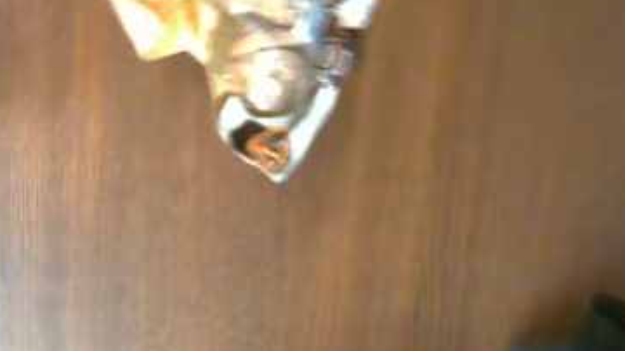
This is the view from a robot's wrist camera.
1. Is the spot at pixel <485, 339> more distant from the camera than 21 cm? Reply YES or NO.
YES
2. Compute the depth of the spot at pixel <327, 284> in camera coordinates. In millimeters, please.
403 mm
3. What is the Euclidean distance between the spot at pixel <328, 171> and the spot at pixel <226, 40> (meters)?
0.126 m
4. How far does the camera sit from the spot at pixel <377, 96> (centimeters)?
37.0 cm
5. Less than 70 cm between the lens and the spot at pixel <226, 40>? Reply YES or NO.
YES
